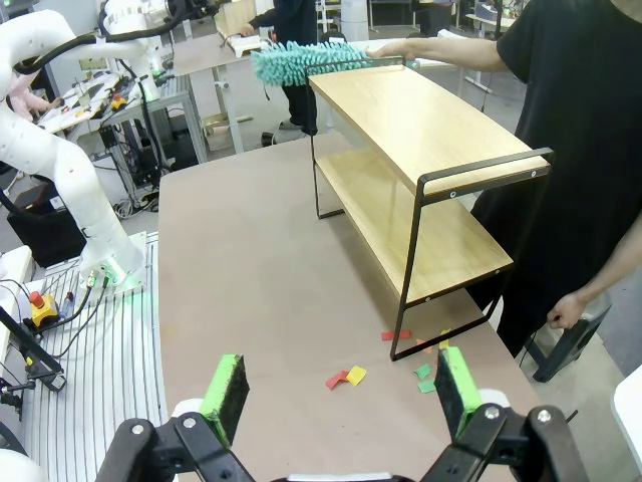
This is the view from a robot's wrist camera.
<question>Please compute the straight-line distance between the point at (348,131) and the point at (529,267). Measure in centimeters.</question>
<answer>Best guess: 68.4 centimeters.</answer>
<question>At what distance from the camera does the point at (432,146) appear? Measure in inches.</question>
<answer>It's roughly 16.2 inches from the lens.</answer>
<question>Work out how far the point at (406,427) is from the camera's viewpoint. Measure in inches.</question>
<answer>About 19.9 inches.</answer>
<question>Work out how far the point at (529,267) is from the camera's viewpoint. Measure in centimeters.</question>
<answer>Roughly 64.0 centimeters from the viewpoint.</answer>
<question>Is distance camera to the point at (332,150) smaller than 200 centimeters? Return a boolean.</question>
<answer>True</answer>
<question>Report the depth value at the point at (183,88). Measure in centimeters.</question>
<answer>I'd estimate 203.1 centimeters.</answer>
